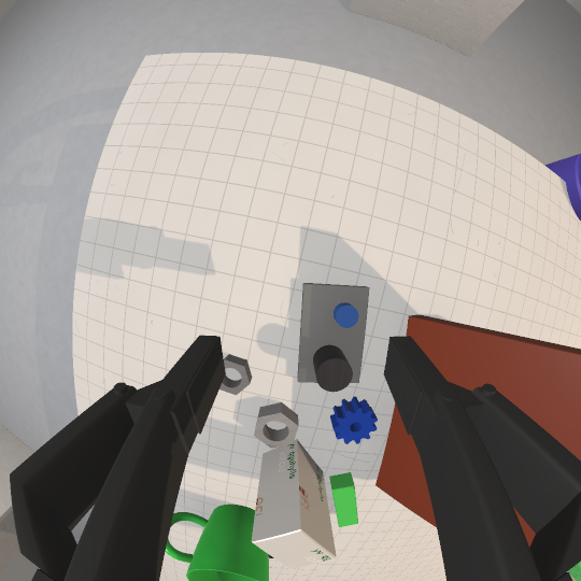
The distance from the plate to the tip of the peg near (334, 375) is 2.9 cm.
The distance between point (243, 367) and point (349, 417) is 8.9 cm.
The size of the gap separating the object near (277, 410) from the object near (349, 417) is 2.7 cm.
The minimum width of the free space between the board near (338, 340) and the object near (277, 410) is 2.5 cm.
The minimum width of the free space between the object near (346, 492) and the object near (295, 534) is 1.0 cm.
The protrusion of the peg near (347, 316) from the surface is 1.1 cm.
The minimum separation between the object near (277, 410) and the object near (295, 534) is 0.8 cm.
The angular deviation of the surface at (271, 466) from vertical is 0 deg.
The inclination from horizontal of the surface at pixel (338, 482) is 89 deg.
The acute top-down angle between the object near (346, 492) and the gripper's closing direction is 80 deg.
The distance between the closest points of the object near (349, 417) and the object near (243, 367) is 7.1 cm.
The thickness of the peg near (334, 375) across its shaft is 2.4 cm.
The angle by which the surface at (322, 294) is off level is 0 deg.
